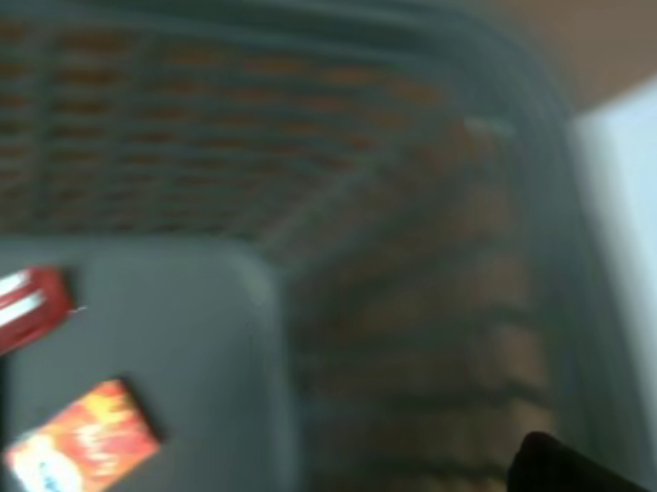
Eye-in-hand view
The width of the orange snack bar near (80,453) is 2 inches.
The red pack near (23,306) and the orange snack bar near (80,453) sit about 4 inches from each other.
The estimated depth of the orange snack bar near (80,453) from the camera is 14 inches.
